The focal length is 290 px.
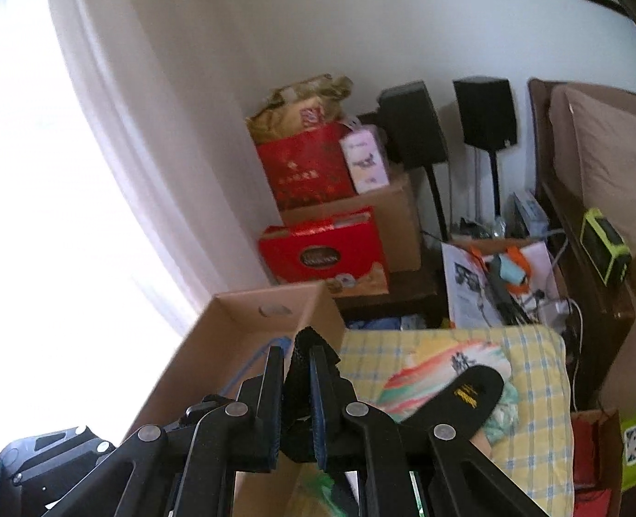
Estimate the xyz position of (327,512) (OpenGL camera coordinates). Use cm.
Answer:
(1.9, -29.9, -23.9)

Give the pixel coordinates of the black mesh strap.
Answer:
[301, 366]

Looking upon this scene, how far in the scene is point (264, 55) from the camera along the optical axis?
817 mm

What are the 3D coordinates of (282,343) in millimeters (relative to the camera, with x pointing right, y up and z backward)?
(-63, -152, -494)

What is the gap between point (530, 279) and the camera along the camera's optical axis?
61.3 centimetres

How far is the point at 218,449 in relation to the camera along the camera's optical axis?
0.056m

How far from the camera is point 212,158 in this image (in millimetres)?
601

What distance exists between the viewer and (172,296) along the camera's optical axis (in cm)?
50.7

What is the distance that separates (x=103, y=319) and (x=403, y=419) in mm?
565

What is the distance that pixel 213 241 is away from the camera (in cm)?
58.9

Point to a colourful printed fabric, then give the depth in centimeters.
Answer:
(416,380), 36.0 centimeters

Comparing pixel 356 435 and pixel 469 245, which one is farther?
pixel 469 245

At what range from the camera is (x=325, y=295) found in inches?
17.07

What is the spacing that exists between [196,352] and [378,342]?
319 millimetres

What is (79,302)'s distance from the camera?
0.398 meters

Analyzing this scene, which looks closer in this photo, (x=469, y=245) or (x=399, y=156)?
(x=469, y=245)

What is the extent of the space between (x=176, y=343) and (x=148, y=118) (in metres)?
0.490

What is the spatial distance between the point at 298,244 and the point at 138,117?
19.81 inches

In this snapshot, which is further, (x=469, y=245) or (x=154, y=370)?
(x=469, y=245)
